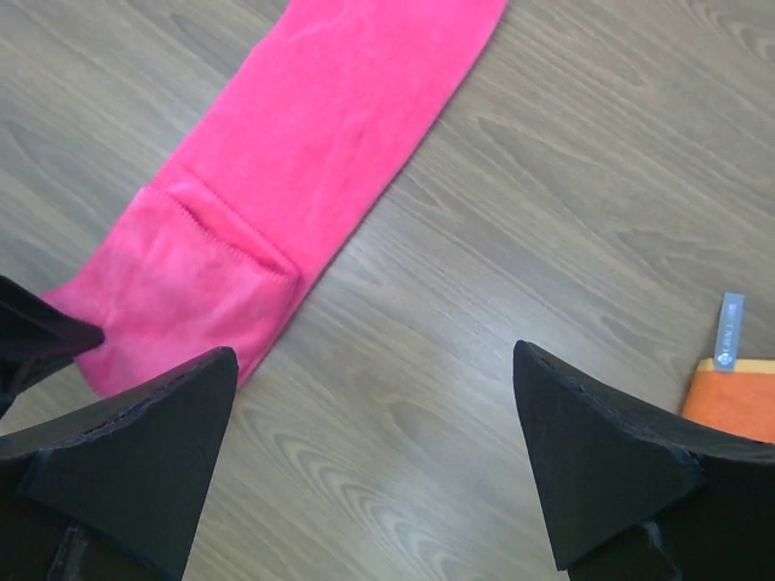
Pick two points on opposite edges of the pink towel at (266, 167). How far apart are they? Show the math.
Physical size ≈ 14.5 cm
Endpoints: (205, 116), (347, 235)
Size in the image = √((347 − 205)² + (235 − 116)²) = 185 px
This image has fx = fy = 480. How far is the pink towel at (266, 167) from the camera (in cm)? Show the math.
Distance = focal length × physical size / size in the image = 480 × 14.5 / 185 = 37.6 cm
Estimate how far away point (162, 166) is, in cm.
36.7
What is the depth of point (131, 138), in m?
0.371
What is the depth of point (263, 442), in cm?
35.0
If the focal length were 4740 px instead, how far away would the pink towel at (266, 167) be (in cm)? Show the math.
Distance = focal length × physical size / size in the image = 4740 × 14.5 / 185 = 371.5 cm
